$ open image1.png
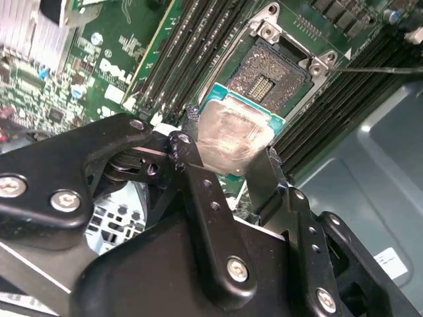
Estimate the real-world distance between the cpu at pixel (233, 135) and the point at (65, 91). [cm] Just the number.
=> 15.0
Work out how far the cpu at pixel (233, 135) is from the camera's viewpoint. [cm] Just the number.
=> 14.4
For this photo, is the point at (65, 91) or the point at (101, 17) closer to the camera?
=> point at (101, 17)
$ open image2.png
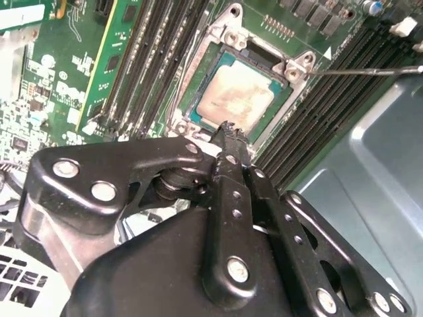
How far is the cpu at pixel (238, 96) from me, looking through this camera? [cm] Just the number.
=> 17.6
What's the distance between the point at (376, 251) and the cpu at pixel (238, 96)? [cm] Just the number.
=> 12.4
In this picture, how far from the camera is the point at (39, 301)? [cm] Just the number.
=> 21.4
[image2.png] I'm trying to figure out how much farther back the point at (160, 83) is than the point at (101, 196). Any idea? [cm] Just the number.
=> 11.0
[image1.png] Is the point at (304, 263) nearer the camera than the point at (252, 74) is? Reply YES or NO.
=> YES.
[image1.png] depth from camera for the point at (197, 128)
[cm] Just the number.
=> 13.2
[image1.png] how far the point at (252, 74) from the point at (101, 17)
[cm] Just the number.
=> 11.2
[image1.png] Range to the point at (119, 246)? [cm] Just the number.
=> 6.3
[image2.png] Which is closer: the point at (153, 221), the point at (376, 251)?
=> point at (376, 251)
